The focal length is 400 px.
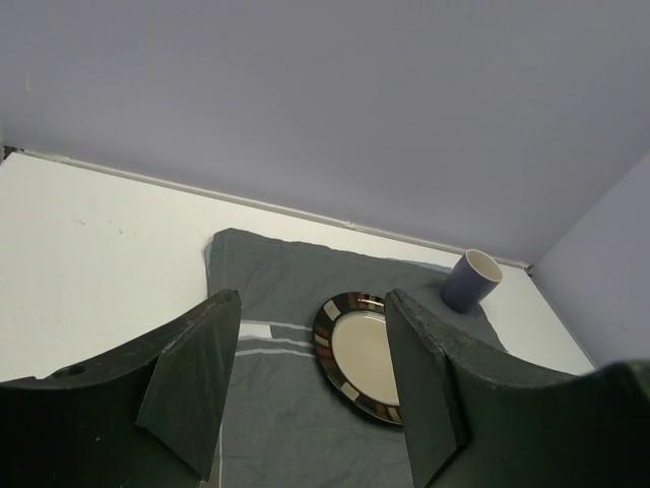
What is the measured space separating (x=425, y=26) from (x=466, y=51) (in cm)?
8.9

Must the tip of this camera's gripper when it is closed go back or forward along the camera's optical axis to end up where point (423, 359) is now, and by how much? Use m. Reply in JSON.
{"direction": "back", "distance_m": 0.059}

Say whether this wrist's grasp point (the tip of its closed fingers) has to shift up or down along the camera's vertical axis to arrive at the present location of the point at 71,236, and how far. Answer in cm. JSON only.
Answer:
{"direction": "up", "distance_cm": 3.5}

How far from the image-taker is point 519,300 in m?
0.91

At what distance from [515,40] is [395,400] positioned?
60.8cm

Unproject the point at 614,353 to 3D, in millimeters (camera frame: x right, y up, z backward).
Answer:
(624, -224, -856)

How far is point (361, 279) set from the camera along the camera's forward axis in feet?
2.33

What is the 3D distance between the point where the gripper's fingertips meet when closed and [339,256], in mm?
586

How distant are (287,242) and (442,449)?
0.64 m

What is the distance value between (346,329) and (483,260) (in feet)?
1.09

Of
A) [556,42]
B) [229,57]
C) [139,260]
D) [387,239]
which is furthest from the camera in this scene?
[387,239]

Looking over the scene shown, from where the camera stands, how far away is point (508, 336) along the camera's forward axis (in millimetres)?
777

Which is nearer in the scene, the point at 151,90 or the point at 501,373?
the point at 501,373

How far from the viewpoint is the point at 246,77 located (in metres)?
0.63

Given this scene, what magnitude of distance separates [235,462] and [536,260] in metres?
0.96

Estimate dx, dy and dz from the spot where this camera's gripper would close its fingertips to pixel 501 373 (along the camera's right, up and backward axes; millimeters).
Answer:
(36, -5, 80)

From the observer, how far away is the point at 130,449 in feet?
0.23

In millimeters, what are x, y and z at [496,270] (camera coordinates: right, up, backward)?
(318, -39, -750)

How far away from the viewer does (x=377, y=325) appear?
25.19 inches

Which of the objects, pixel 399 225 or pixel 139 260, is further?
pixel 399 225

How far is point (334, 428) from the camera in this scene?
47.8 centimetres

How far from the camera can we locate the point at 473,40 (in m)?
0.65

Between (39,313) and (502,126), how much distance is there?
0.80m

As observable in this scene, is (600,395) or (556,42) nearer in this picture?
(600,395)

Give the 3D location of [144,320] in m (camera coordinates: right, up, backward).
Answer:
(-0.228, -0.088, -0.492)

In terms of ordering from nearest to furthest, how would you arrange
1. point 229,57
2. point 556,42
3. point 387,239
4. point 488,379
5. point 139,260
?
point 488,379
point 139,260
point 229,57
point 556,42
point 387,239

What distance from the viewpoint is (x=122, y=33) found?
1.846 ft
